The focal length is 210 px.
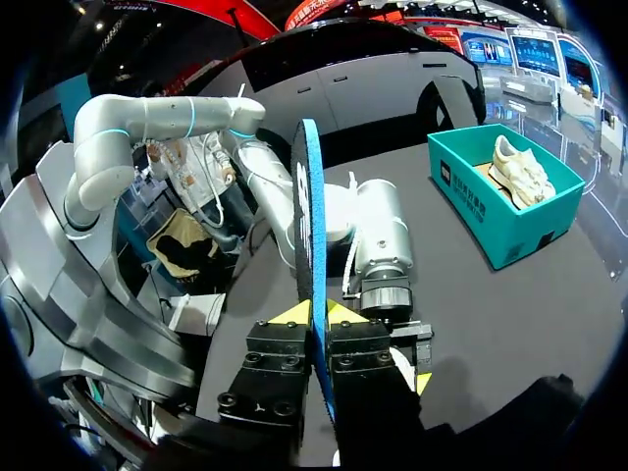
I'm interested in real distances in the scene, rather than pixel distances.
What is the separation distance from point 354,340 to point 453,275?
1.134 ft

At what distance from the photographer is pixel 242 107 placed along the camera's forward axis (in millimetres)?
444

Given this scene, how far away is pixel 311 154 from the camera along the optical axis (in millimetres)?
96

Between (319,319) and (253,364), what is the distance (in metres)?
0.04

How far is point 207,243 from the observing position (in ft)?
5.73

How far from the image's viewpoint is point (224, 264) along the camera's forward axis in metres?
1.66

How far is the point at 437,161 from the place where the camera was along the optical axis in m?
0.47

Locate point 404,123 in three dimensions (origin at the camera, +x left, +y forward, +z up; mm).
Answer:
(-1064, 2184, 1268)

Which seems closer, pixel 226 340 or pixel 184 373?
pixel 226 340

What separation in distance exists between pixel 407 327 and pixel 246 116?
1.850 ft

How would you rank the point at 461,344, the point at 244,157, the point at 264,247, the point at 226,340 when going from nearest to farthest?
the point at 461,344
the point at 226,340
the point at 244,157
the point at 264,247

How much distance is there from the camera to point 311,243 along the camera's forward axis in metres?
0.10

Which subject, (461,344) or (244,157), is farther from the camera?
(244,157)

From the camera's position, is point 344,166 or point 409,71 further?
point 409,71

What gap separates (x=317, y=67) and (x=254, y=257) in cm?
241.3

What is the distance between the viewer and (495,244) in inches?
10.87

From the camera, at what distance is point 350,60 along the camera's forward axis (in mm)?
1764

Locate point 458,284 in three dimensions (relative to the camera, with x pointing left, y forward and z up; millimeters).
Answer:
(-254, 304, -105)

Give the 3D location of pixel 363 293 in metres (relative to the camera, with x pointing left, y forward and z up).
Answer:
(-0.057, 0.251, -0.086)

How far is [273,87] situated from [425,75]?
1818 mm

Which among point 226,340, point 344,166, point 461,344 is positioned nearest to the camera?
point 461,344

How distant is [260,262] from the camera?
54.9 cm

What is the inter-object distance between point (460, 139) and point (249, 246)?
724 mm
